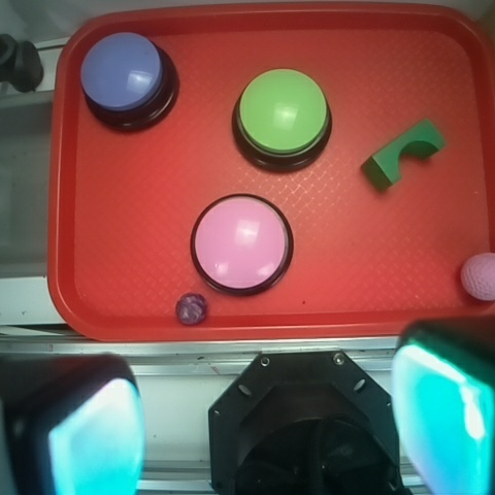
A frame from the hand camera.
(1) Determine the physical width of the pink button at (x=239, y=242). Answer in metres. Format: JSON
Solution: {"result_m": 0.080}
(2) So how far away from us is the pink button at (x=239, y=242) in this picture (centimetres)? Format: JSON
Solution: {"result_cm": 26.7}
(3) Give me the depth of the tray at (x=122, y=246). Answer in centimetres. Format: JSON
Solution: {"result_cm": 30.1}
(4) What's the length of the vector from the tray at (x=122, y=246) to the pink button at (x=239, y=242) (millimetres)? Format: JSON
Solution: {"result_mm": 114}
